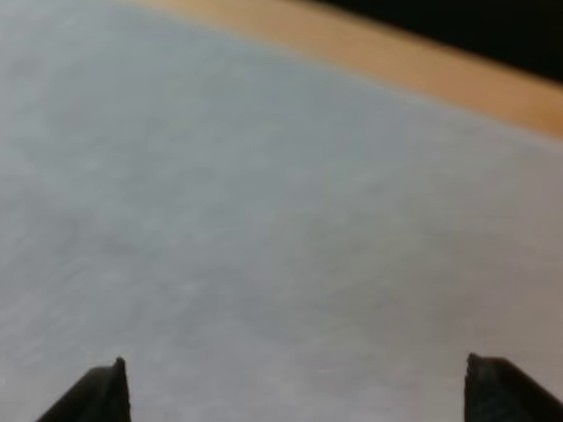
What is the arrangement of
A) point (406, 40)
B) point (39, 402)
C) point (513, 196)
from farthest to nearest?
point (406, 40) → point (513, 196) → point (39, 402)

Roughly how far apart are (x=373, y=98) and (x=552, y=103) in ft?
0.322

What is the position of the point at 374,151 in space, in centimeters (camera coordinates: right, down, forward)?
(5.2, -3.3, 42.4)

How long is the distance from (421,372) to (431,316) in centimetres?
2.9

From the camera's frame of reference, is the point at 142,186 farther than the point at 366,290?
Yes

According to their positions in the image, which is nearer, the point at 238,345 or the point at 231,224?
the point at 238,345

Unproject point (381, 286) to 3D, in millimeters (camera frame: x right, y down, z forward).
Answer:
(52, 39, 394)

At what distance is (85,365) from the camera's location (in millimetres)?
388

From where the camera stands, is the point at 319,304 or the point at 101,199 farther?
the point at 101,199

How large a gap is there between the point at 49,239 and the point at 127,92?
0.100 metres

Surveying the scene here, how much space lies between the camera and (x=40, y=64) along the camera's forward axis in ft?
1.513

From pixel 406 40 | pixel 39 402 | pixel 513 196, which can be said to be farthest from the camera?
pixel 406 40

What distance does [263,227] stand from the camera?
0.411 metres

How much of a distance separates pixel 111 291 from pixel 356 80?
18.4 cm

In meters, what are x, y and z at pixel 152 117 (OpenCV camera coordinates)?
(-0.076, -0.055, 0.442)

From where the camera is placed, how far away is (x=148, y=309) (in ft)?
1.301

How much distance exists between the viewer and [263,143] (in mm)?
430

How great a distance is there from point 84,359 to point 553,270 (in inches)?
9.58

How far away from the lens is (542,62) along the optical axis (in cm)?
46.0

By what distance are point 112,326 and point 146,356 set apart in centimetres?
2.5

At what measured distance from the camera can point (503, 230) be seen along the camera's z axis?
1.319 feet

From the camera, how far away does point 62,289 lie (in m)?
0.404

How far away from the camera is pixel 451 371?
375 millimetres
